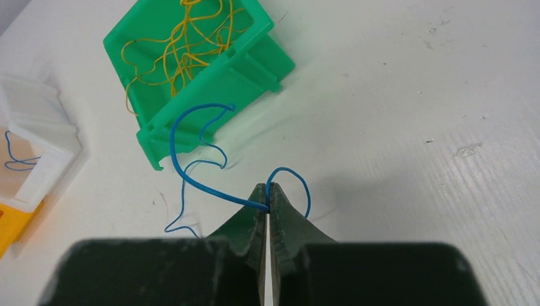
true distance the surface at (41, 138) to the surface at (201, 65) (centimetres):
23
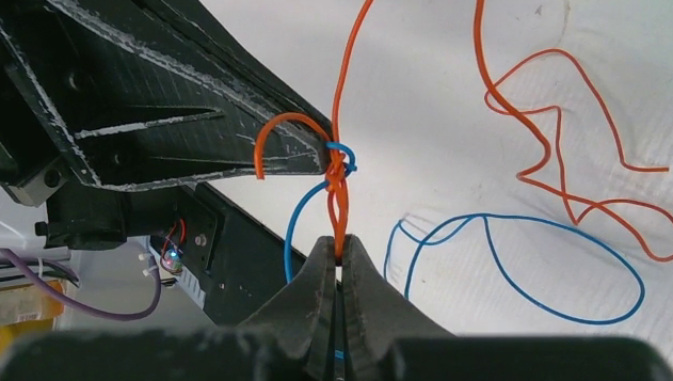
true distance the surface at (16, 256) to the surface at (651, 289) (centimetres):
49
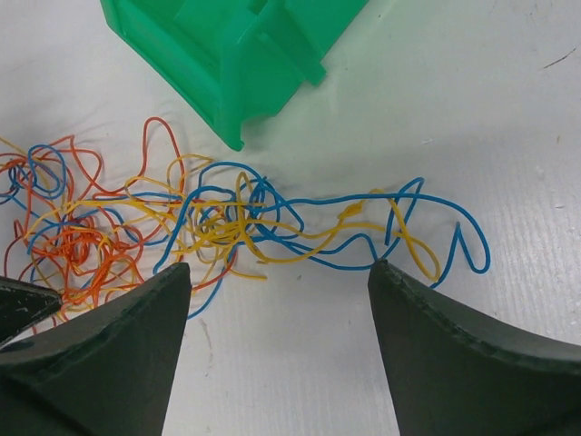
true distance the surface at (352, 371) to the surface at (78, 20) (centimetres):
31
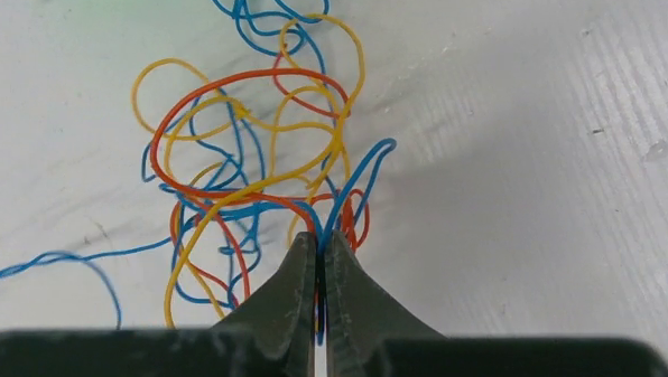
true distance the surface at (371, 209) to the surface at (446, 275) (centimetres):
5
